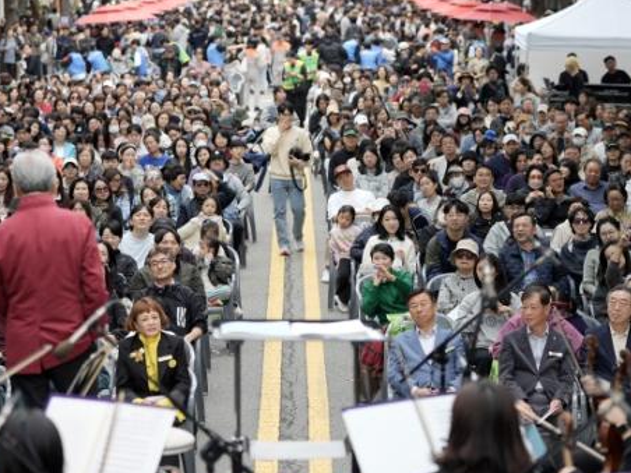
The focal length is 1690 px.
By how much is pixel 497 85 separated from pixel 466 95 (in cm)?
62

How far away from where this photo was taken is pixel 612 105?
1050 inches

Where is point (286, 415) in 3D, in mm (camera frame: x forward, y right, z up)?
(12491, -212, -1322)

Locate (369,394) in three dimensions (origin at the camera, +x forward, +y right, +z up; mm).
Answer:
(11105, 353, -1037)

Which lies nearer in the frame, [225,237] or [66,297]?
[66,297]

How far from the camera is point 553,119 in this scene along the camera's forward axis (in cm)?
2284

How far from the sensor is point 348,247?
15591 millimetres

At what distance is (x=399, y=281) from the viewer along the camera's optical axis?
12.8 m

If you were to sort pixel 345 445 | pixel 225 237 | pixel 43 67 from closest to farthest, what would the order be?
pixel 345 445 < pixel 225 237 < pixel 43 67

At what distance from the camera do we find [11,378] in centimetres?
871

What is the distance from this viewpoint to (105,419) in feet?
22.7

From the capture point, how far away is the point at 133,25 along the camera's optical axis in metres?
57.2

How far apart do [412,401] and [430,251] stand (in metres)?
6.96

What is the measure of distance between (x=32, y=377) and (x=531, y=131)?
47.2ft

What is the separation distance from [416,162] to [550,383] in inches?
285

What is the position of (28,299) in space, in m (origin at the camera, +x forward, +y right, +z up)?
(8.17, -1.39, -0.30)

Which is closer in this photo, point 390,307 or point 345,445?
point 345,445

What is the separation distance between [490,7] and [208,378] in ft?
98.0

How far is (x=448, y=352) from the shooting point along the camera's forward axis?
1051cm

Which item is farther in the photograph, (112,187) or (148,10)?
(148,10)

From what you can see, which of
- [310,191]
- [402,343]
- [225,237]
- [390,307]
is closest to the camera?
[402,343]

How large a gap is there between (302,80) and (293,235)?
12.5 metres

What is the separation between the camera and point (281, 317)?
15.9 metres
